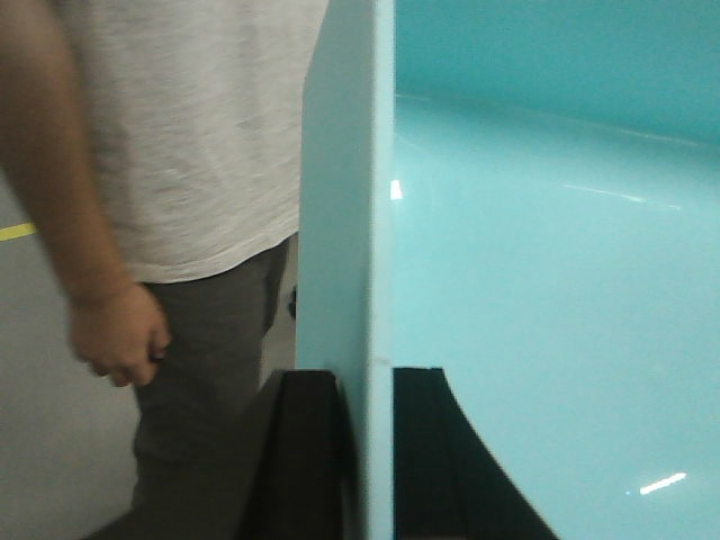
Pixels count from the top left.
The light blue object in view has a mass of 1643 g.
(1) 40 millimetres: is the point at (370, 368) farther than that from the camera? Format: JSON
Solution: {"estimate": true}
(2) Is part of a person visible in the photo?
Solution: Yes, part of a person.
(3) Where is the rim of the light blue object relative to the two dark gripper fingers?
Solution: The rim of the light blue object is between the two dark gripper fingers.
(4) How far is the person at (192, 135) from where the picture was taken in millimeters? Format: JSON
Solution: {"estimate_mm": 491}
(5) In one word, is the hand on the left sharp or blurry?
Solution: Blurry
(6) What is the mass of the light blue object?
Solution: The light blue object has a mass of 1643 g.
